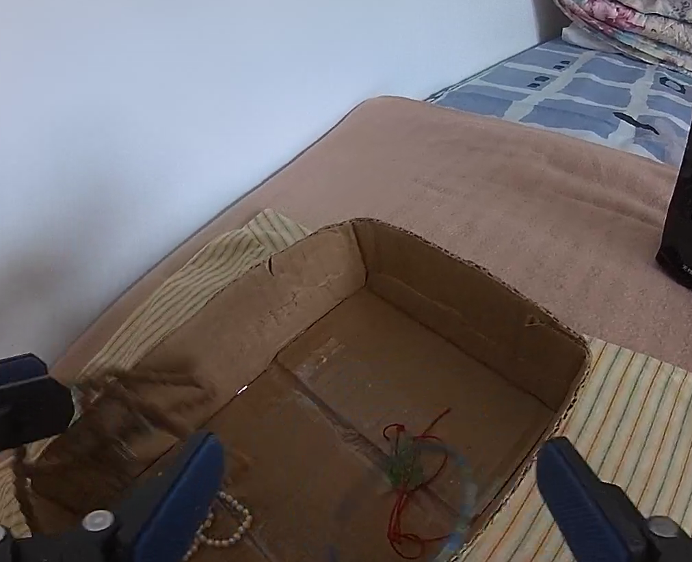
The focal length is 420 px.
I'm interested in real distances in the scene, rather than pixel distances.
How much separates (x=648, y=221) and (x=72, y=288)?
1.730 ft

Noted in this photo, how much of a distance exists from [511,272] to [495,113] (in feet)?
1.114

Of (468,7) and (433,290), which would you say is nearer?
(433,290)

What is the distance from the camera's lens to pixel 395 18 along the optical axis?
1.683 ft

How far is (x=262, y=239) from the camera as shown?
1.181 ft

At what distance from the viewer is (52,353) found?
33.9 centimetres

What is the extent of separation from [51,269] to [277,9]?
13.66 inches

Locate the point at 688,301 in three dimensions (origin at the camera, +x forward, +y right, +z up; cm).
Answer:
(22.8, 24.4, -0.9)

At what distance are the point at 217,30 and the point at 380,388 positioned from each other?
36.7 centimetres

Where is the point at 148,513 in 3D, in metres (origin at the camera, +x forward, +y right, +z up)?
(0.069, -0.041, -0.046)

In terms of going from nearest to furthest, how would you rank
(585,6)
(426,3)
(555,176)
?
1. (555,176)
2. (426,3)
3. (585,6)

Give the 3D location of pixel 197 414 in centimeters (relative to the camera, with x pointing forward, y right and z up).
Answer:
(23.6, -9.1, -7.9)

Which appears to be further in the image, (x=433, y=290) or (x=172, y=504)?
(x=433, y=290)

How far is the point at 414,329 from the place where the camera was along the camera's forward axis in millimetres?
254

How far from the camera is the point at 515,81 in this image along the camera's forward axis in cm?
63.1

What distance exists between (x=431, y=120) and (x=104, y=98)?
359 mm

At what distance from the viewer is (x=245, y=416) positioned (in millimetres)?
237

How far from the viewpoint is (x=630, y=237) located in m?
0.286

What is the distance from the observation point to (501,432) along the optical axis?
196 mm

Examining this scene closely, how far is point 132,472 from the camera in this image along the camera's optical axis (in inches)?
8.45

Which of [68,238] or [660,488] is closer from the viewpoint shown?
[660,488]

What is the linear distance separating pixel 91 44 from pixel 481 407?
0.405 meters

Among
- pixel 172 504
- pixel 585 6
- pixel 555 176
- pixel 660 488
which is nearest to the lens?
pixel 172 504
